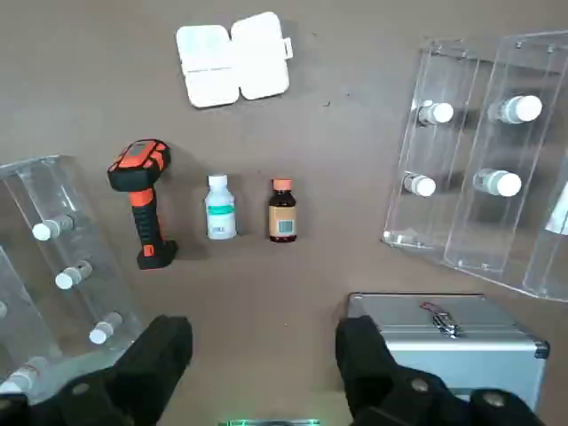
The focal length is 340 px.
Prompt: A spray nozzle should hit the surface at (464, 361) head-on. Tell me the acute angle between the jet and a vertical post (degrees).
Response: 1

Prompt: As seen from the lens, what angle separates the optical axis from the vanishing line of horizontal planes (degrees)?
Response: 77

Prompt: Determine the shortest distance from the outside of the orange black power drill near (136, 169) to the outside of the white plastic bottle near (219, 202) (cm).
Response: 5.5

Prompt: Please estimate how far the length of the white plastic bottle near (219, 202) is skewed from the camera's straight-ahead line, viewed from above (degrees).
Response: 4

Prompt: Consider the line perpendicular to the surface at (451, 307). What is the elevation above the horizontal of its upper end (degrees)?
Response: 2

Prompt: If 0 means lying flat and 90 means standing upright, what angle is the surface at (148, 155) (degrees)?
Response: 67

